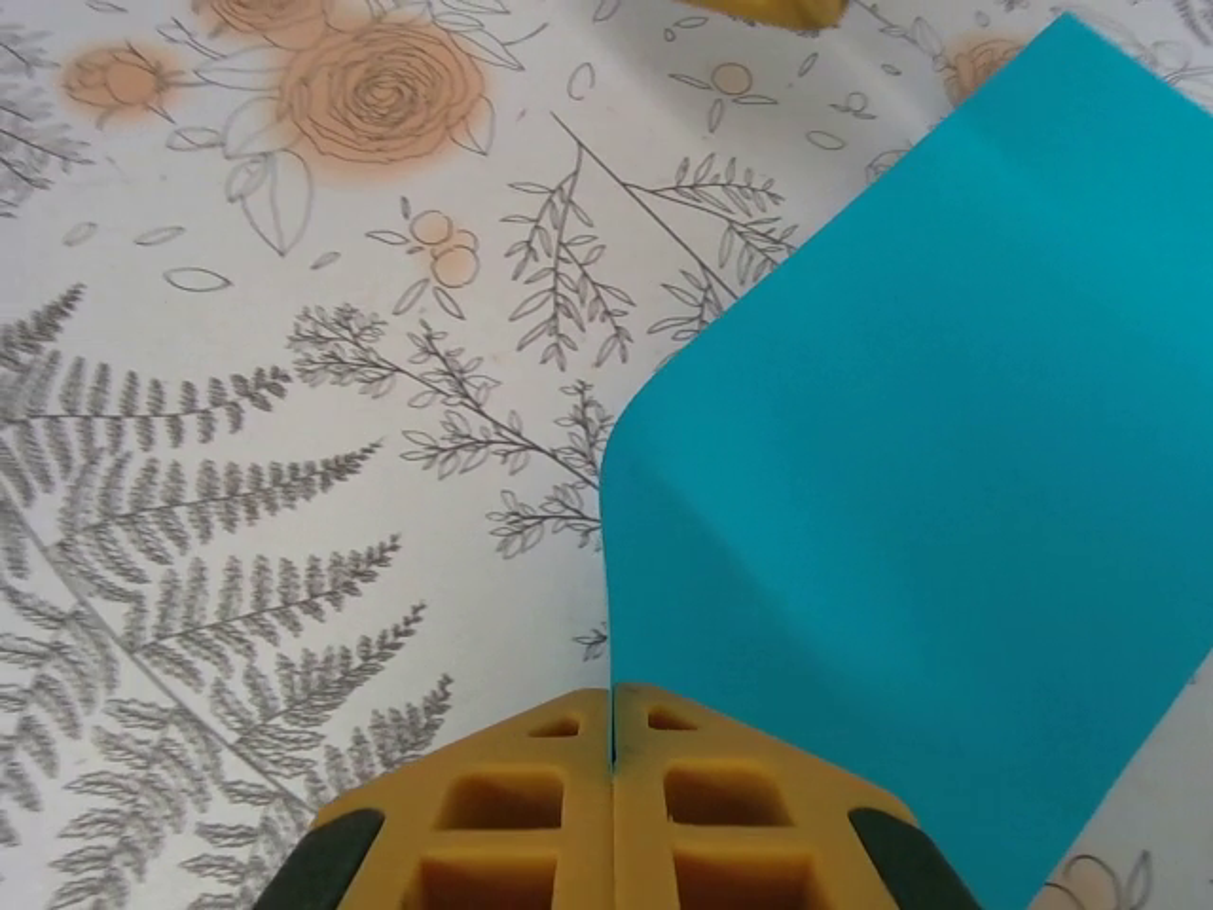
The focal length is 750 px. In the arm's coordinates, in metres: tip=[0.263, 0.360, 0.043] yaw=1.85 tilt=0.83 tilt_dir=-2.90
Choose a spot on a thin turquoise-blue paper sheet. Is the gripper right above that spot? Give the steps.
Thin turquoise-blue paper sheet: at (906, 503)
Where the gripper would land: (606, 730)
Gap right in the picture ≈ 0.051 m
Gap up in the picture ≈ 0.035 m
Picture right, in the arm's axes = (cos(yaw), sin(yaw)) = (cos(1.85), sin(1.85)) = (-0.276, 0.961)
Picture up, in the arm's axes = (-sin(yaw), cos(yaw)) = (-0.961, -0.276)
Move = gap right * picture right + gap up * picture up = 0.051 * (-0.276, 0.961) + 0.035 * (-0.961, -0.276) = (-0.048, 0.039) m
New position = tip + move = (0.263, 0.360) + (-0.048, 0.039) = (0.215, 0.399) m
Distance to move = sqrt((-0.048)^2 + 0.039^2) = 0.062 m
Lined up (within 0.02 m)? 0.062 >= 0.02, so no
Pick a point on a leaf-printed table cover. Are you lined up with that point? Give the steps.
Leaf-printed table cover: at (355, 260)
Where the gripper would land: (606, 730)
Gap right in the picture ≈ -0.050 m
Gap up in the picture ≈ 0.088 m
Picture right, in the arm's axes = (cos(yaw), sin(yaw)) = (cos(1.85), sin(1.85)) = (-0.276, 0.961)
Picture up, in the arm's axes = (-sin(yaw), cos(yaw)) = (-0.961, -0.276)
Move = gap right * picture right + gap up * picture up = -0.050 * (-0.276, 0.961) + 0.088 * (-0.961, -0.276) = (-0.071, -0.072) m
New position = tip + move = (0.263, 0.360) + (-0.071, -0.072) = (0.192, 0.288) m
Distance to move = sqrt((-0.071)^2 + (-0.072)^2) = 0.101 m
Lined up (within 0.02 m)? 0.101 >= 0.02, so no
